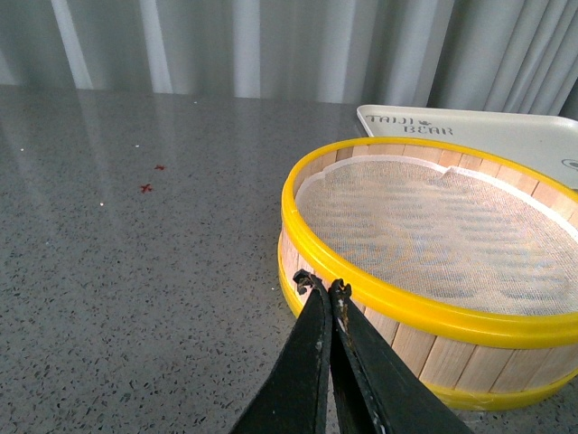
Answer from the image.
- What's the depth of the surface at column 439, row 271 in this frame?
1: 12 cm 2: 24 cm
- 2
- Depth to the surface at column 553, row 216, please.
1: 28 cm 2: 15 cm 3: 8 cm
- 1
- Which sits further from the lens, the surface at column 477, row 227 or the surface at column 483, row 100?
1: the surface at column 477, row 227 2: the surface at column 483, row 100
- 2
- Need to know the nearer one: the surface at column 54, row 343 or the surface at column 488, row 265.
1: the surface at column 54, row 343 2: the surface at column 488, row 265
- 1
